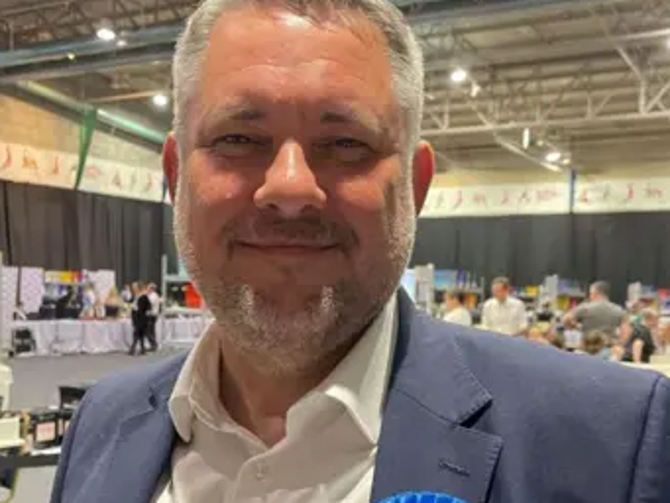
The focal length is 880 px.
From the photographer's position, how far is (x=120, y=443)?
1.10 metres

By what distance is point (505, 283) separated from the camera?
417 inches

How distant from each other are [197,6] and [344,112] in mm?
262

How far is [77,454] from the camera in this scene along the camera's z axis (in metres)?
1.17

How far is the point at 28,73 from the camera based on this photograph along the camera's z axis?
1489 centimetres

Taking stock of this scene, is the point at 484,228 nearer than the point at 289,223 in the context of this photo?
No

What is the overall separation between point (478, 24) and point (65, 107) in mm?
8568

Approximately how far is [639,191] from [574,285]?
3.41 meters

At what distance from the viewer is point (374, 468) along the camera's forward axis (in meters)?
0.90

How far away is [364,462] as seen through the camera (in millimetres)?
944

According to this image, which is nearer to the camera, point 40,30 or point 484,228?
point 40,30

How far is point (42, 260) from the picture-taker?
17355 millimetres

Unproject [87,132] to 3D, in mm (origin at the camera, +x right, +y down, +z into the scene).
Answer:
(-5017, -2406, 17618)

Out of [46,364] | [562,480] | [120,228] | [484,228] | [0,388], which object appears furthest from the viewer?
[484,228]

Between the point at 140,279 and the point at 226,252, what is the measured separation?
19.3 metres

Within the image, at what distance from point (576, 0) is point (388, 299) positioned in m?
9.50

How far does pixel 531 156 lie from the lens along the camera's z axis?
806 inches

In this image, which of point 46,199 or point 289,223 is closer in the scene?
point 289,223

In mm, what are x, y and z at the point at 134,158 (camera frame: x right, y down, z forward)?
(-4498, -2091, 19546)

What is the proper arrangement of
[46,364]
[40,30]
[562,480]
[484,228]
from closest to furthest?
1. [562,480]
2. [46,364]
3. [40,30]
4. [484,228]

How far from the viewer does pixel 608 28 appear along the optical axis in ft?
41.3

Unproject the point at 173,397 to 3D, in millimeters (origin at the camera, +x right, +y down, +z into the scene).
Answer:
(-199, 180, 1069)

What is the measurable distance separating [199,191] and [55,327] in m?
14.2
